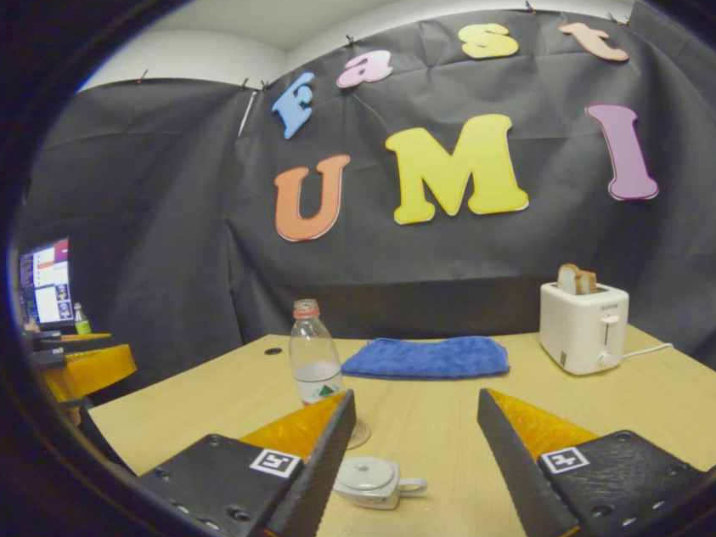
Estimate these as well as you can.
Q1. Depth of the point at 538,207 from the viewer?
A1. roughly 57.0 cm

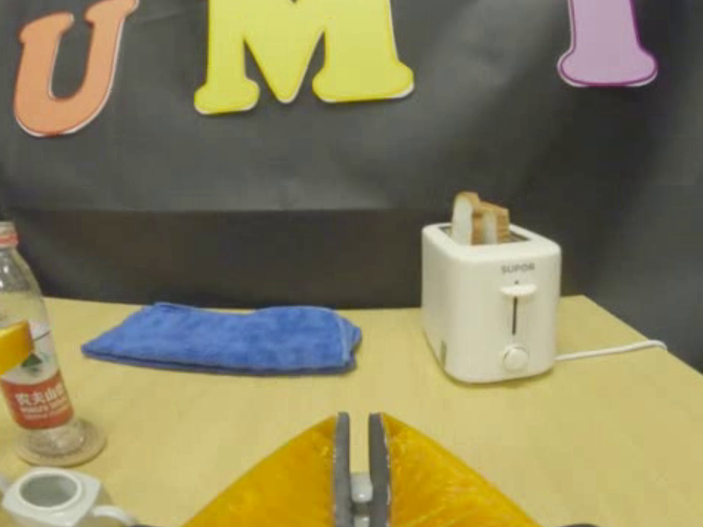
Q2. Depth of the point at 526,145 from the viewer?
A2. roughly 65.9 cm

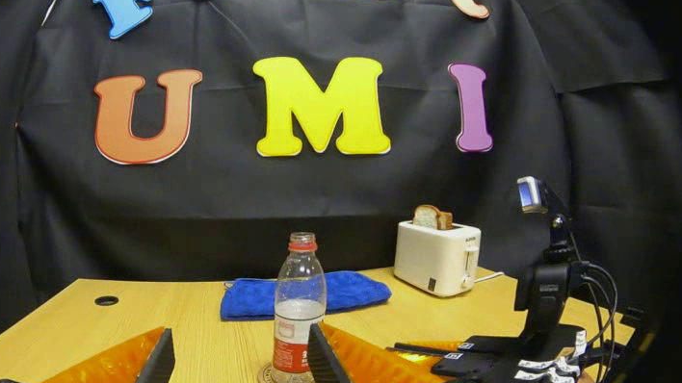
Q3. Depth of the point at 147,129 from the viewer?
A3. roughly 58.5 cm

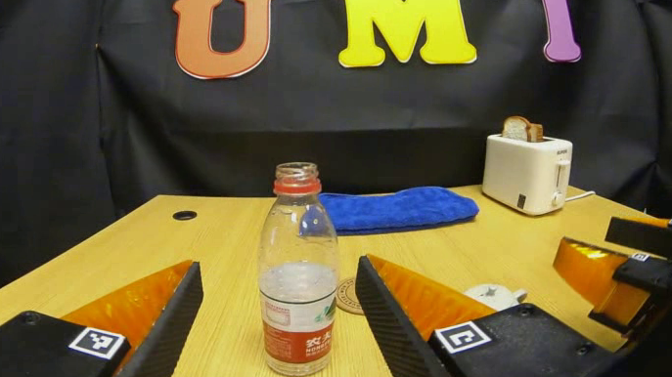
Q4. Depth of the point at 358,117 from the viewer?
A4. roughly 66.0 cm

